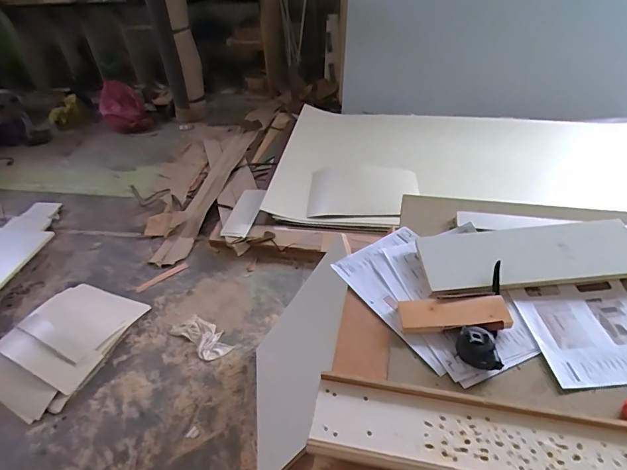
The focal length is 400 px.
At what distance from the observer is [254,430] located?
4.523 ft

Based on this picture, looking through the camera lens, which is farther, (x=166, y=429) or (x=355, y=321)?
(x=166, y=429)

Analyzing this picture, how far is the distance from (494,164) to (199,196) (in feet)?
5.36

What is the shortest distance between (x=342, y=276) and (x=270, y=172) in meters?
1.58

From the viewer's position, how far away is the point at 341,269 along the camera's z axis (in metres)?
0.81

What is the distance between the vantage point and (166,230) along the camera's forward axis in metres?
2.13

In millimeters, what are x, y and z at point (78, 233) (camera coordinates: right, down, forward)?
(-1296, -9, 2231)

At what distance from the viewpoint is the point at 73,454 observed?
52.26 inches

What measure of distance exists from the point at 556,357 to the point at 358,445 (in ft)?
1.16

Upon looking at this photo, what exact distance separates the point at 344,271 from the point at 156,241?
1581 mm

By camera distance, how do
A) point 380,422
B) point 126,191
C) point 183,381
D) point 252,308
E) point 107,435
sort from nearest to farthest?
point 380,422, point 107,435, point 183,381, point 252,308, point 126,191

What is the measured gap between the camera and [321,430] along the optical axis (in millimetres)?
570

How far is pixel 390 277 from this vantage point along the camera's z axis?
79.5 centimetres

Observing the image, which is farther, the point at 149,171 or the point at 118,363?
the point at 149,171

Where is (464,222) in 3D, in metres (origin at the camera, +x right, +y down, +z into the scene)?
(0.323, -0.028, 0.868)

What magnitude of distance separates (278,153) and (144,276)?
100.1cm

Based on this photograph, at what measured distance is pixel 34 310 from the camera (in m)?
1.70

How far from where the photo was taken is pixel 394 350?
68.4cm

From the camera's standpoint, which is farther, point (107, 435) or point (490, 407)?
point (107, 435)

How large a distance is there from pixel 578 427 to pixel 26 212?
2.65 metres

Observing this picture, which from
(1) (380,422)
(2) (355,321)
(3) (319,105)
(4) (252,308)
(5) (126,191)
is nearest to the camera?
(1) (380,422)

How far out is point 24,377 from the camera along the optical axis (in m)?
1.53

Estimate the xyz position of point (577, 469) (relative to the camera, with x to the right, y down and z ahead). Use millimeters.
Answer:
(340, 302, 521)
